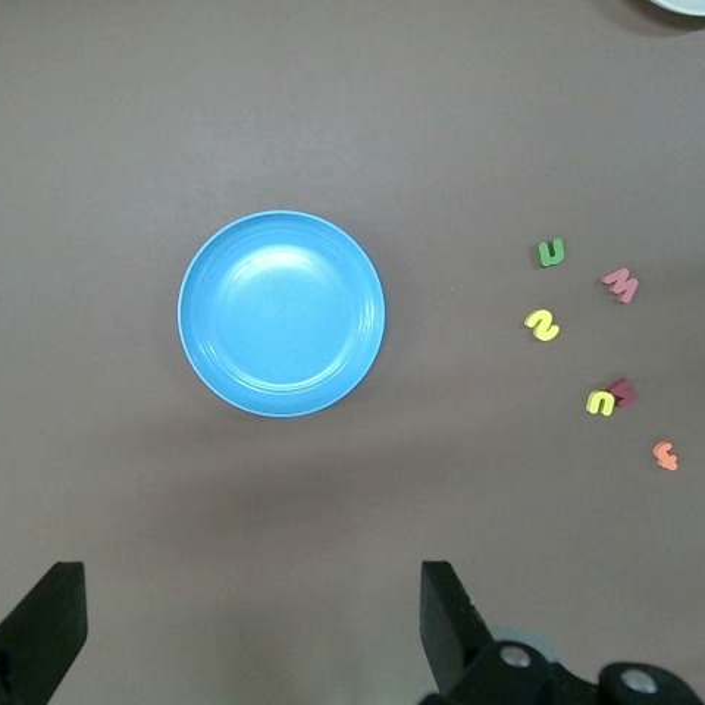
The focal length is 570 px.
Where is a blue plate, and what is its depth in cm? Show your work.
Location: (281, 300)
Edges: (178, 313), (384, 313)
Size in pixels = 384 - 178 = 206 px
True size ~ 19.7 cm
Distance = focal length * true size / size in pixels = 570 * 19.7 / 206 = 54.5 cm
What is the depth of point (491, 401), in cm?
58.3
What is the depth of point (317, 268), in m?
0.55
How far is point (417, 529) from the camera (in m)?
0.60
